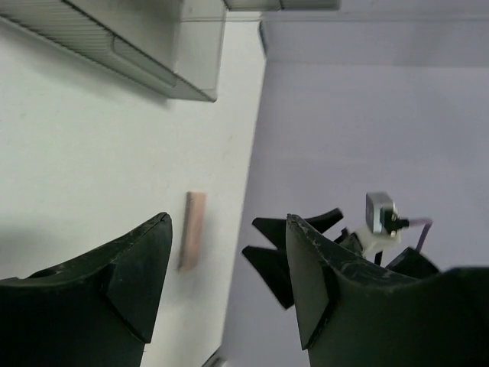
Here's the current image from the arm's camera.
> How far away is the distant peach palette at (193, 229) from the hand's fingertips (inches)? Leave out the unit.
10.0
